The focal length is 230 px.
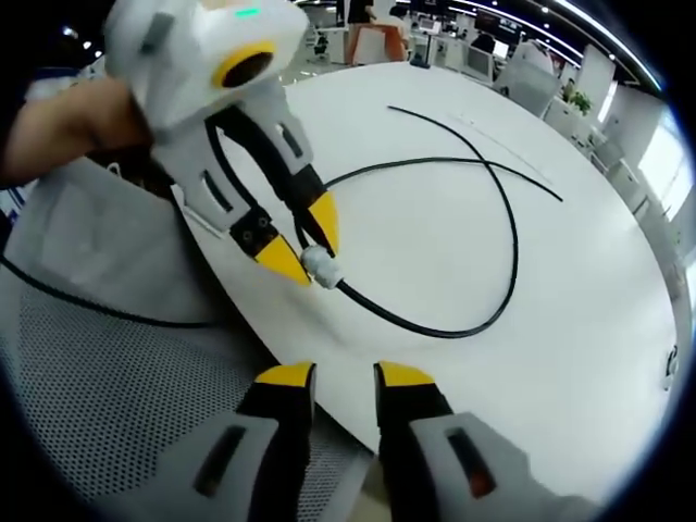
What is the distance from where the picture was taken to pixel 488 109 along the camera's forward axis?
1.622 feet

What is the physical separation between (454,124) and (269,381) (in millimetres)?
549

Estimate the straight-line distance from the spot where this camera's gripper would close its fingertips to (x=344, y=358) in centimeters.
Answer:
7.2

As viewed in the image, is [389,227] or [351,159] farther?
[351,159]

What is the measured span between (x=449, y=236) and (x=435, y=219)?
0.03 meters

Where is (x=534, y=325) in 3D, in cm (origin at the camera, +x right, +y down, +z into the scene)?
(21.9, 7.3, 19.9)

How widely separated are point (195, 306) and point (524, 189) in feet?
1.75

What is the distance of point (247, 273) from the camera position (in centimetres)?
23.3

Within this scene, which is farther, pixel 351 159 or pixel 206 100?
pixel 351 159

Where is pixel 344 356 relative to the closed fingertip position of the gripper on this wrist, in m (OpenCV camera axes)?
(-0.008, 0.021, 0.069)

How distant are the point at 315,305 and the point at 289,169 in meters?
0.13

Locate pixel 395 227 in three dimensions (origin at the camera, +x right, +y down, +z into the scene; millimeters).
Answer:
(54, -42, 261)

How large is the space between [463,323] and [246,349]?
0.22 m

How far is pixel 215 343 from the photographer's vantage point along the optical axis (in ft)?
0.66

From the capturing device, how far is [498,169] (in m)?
0.33

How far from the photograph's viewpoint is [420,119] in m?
0.40

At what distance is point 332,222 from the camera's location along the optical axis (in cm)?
15.4

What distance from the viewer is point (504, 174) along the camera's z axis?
32.4 centimetres

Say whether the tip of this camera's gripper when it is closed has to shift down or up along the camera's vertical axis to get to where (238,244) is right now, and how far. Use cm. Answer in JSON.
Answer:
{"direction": "up", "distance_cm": 7.3}

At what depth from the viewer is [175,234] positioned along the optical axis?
0.856ft

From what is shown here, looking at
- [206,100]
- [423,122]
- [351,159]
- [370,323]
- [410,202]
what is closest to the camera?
[206,100]

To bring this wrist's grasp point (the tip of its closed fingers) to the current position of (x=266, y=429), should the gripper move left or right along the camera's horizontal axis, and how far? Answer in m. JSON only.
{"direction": "left", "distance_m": 0.027}

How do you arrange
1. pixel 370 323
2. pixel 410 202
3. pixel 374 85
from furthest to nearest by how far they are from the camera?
pixel 374 85, pixel 410 202, pixel 370 323

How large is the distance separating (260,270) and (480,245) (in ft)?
0.85

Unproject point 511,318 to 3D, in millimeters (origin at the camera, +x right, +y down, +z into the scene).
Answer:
(182, 61, 206)

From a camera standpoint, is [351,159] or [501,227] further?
[351,159]

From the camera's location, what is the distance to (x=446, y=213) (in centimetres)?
27.3
